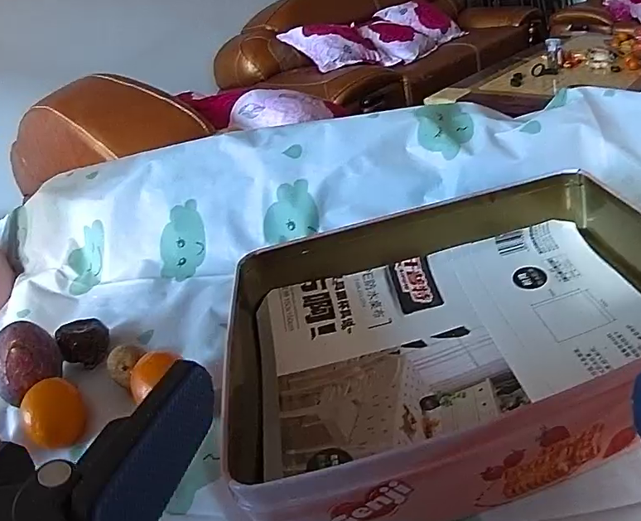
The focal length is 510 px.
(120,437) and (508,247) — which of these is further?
(508,247)

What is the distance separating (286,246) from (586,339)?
16.0 cm

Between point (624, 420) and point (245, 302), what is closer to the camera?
point (624, 420)

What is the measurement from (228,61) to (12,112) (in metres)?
1.178

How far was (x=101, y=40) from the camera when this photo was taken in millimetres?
2190

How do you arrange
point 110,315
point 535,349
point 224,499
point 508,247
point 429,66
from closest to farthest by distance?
point 224,499, point 535,349, point 508,247, point 110,315, point 429,66

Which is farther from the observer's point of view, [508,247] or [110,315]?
[110,315]

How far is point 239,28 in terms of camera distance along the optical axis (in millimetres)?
2689

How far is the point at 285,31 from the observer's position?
2545mm

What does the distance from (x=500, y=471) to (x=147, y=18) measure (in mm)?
2702

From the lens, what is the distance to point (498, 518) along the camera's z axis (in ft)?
0.520

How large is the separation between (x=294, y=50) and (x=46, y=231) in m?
2.258

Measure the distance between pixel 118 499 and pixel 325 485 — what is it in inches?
3.35

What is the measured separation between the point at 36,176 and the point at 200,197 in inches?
60.08

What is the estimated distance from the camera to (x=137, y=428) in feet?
0.278

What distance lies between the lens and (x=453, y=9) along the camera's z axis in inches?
129.44

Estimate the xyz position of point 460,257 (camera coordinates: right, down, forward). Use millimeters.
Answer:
(80, -2, 285)

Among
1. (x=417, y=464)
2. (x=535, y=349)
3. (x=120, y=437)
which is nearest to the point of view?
(x=120, y=437)

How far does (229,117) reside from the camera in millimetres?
1453

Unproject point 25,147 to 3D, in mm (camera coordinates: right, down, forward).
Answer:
(-1056, -361, 1539)

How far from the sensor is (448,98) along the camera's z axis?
1651 millimetres

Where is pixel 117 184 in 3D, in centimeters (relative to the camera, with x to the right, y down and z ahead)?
(-17.8, -6.1, 41.4)

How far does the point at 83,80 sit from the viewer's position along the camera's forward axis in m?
1.336
